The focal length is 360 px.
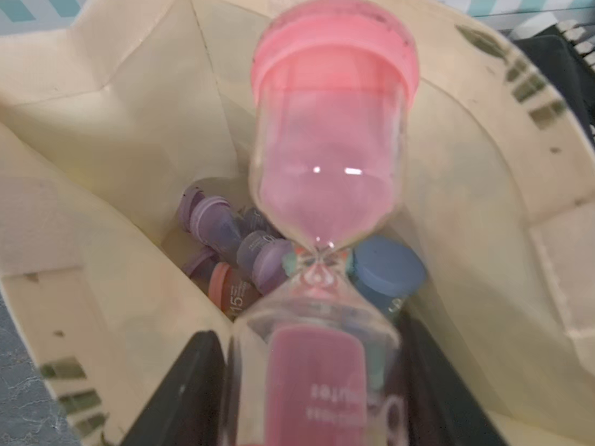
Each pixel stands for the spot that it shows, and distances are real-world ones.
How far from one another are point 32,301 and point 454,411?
5.18 inches

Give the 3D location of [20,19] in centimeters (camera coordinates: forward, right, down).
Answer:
(38.9, -29.8, -20.3)

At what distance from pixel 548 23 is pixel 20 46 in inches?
19.43

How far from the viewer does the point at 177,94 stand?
218 mm

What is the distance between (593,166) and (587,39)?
1.439 ft

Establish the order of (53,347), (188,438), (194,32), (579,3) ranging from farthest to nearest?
1. (579,3)
2. (194,32)
3. (53,347)
4. (188,438)

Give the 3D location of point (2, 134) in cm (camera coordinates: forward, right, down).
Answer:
(14.0, -11.7, -3.3)

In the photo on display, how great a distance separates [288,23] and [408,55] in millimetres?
30

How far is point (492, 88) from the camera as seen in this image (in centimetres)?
12.3

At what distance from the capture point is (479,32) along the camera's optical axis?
0.390ft

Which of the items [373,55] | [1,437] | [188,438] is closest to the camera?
[188,438]

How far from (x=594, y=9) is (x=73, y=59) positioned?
20.12 inches

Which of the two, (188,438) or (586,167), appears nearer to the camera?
(188,438)

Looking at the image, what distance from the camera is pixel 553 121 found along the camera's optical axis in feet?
0.364

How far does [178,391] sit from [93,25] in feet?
0.496

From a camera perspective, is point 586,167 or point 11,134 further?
point 11,134

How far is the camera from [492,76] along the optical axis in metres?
0.122

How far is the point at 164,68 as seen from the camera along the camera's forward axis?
0.640 feet

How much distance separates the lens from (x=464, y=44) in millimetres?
124

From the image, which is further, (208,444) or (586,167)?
(586,167)

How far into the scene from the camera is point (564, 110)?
0.354 feet

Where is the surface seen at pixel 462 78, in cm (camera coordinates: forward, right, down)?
(13.0, 5.6, -4.6)

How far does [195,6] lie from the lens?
184 mm
